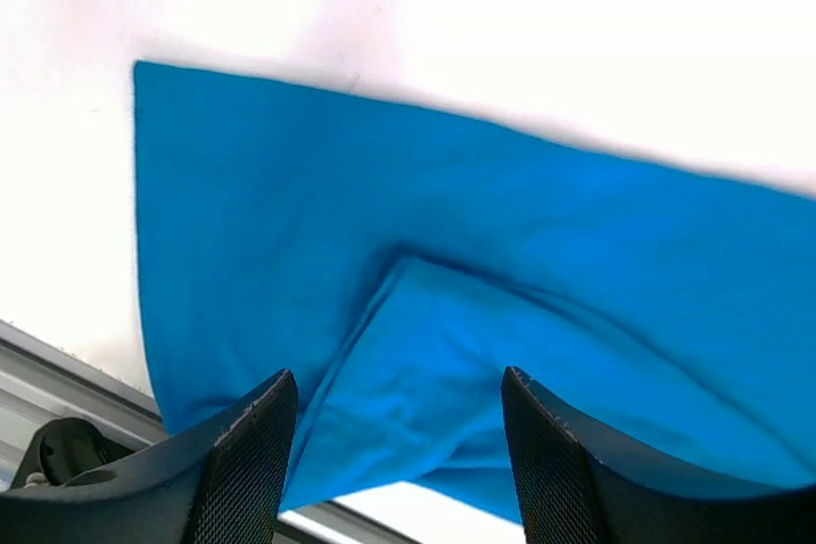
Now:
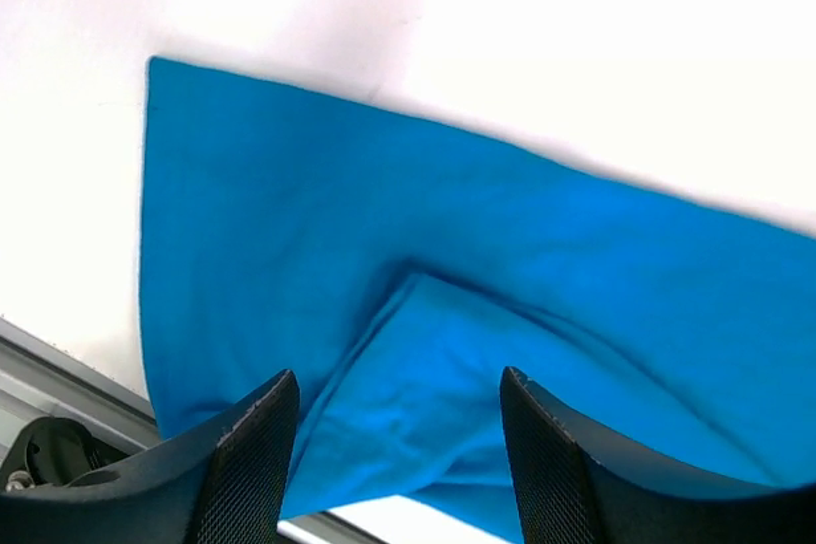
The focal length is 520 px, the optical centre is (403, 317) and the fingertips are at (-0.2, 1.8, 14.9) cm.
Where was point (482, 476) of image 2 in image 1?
[486, 460]
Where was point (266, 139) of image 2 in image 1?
[253, 134]
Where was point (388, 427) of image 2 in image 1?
[389, 414]
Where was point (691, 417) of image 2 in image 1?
[699, 389]
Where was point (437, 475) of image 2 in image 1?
[441, 460]
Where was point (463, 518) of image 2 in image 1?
[470, 501]
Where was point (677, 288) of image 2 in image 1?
[677, 259]
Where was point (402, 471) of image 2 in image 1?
[406, 457]
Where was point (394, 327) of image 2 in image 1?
[388, 312]
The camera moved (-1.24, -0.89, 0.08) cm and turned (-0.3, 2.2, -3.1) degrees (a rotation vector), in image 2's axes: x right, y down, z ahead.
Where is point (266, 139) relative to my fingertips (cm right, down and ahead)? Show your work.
In image 1: (253, 134)
Lens distortion: small
Corrected for the turn = (253, 134) rotated by (0.3, -2.2, 3.1) degrees = (241, 120)
Parallax in x = 241 - 266 = -25 px
Pixels from centre = 241 - 403 = -162 px
Depth = (focal length * move right - pixels from centre * move ahead) / parallax = (520 * (-1.24) - (-162) * 0.08) / (-25) = (-644.8 - (-12.96)) / (-25) = -631.84 / (-25) = 25.3 cm
Right of the camera = (x - centre x) * depth / focal length = (266 - 403) * 25.3 / 520 = -6.7 cm
Down from the camera = (y - centre y) * depth / focal length = (139 - 317) * 25.3 / 520 = -8.7 cm
Offset = (right, down, depth) - fingertips = (-6.7, -8.7, 25.3) - (-0.2, 1.8, 14.9) = (-6.5, -10.5, 10.4) cm
Would closing now pinch that exact spot? no
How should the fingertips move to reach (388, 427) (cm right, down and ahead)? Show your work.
In image 1: (389, 414)
Lens distortion: small
Corrected for the turn = (389, 414) rotated by (0.3, -2.2, 3.1) degrees = (364, 410)
Parallax in x = 364 - 388 = -24 px
Pixels from centre = 364 - 403 = -39 px
Depth = (focal length * move right - pixels from centre * move ahead) / parallax = (520 * (-1.24) - (-39) * 0.08) / (-24) = (-644.8 - (-3.12)) / (-24) = -641.68 / (-24) = 26.7 cm
Right of the camera = (x - centre x) * depth / focal length = (388 - 403) * 26.7 / 520 = -0.8 cm
Down from the camera = (y - centre y) * depth / focal length = (427 - 317) * 26.7 / 520 = 5.6 cm
Offset = (right, down, depth) - fingertips = (-0.8, 5.6, 26.7) - (-0.2, 1.8, 14.9) = (-0.6, 3.8, 11.8) cm
Would closing now pinch that exact spot? no
